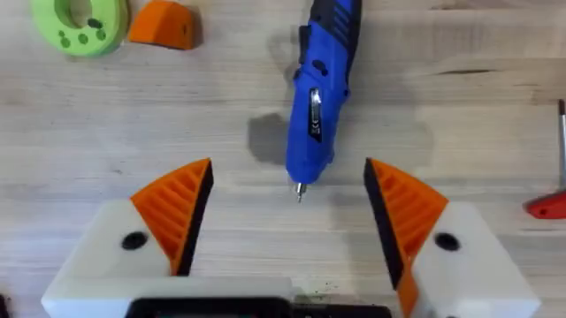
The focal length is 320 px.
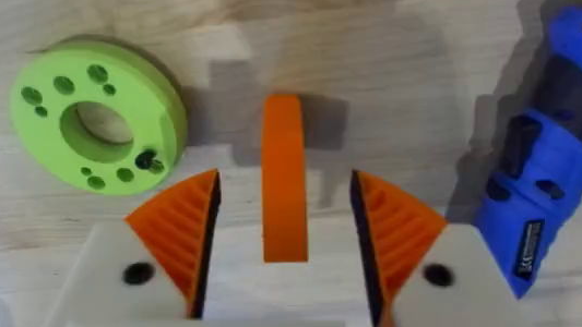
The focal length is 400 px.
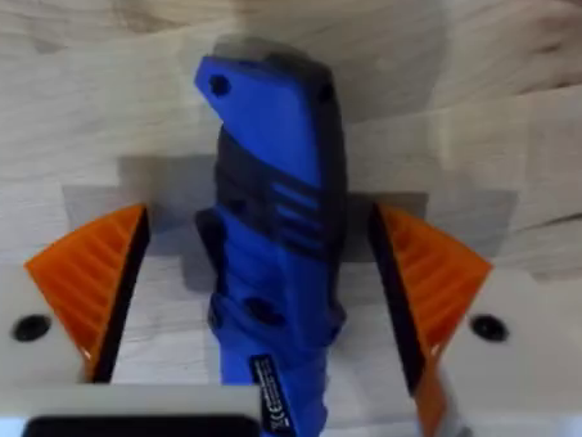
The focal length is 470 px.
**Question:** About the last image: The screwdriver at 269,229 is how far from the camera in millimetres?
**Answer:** 161

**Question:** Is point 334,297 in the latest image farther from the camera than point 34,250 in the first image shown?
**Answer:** no

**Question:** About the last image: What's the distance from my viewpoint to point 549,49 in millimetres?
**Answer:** 177

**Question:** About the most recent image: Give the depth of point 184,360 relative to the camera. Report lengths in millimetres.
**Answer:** 239

